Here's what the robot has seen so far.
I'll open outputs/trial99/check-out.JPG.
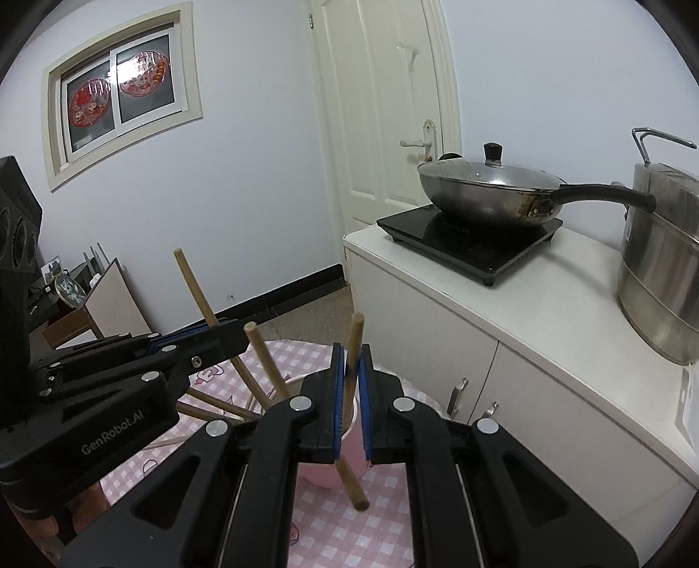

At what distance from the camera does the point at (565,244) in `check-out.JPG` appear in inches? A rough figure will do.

About 18 in from the camera.

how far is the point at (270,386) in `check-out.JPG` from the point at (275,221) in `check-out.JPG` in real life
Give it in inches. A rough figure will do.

The distance is about 54 in.

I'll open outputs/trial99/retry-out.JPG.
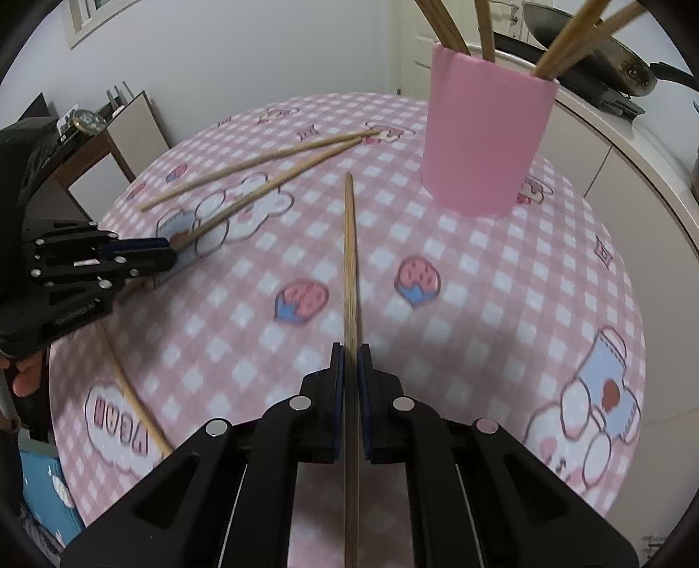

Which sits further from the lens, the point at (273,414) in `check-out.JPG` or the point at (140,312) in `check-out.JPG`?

The point at (140,312) in `check-out.JPG`, it's more distant.

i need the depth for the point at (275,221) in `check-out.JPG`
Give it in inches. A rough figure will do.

Approximately 62 in.

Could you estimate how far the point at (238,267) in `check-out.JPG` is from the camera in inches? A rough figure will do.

Depth: 62 in.

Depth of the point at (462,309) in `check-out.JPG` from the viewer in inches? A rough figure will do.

Its depth is about 14 in.

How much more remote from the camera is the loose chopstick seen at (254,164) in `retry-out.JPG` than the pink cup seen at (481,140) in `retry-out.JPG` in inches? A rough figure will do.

4 in behind.

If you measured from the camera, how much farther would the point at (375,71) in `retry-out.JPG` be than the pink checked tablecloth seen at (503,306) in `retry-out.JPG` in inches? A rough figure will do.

By about 44 in.

